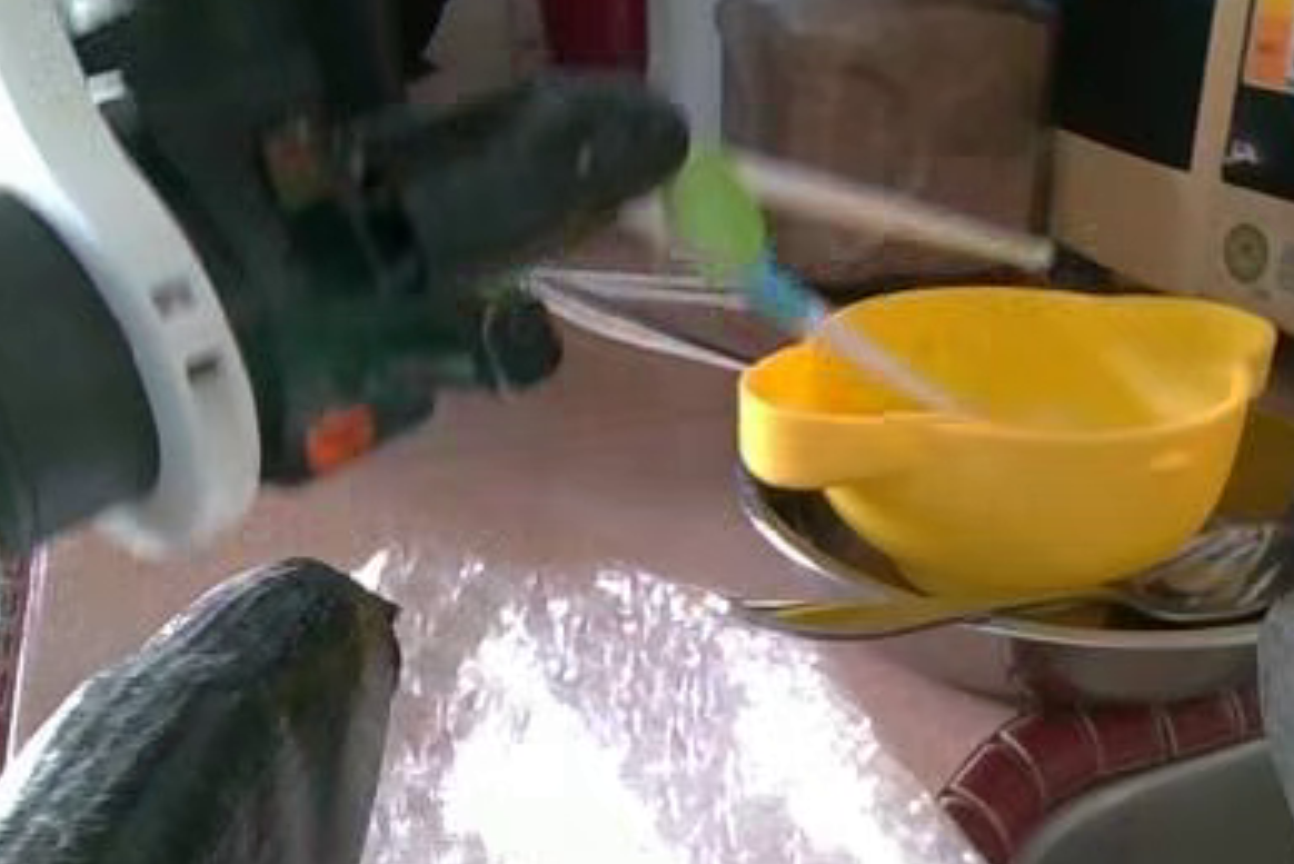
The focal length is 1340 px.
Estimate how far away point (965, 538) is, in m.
0.290
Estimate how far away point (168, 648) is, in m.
0.078
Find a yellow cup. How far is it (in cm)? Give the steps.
Location: (1092, 458)
Edge pixels: (742, 440), (1238, 440)
Span in pixels = 1238 − 742 = 496 px
Real span ≈ 10.8 cm
Depth = focal length × real span ÷ span in pixels = 1340 × 10.8 ÷ 496 = 29.2 cm
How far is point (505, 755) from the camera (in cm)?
20.5
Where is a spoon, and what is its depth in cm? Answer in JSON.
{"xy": [1232, 568], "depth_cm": 30.0}
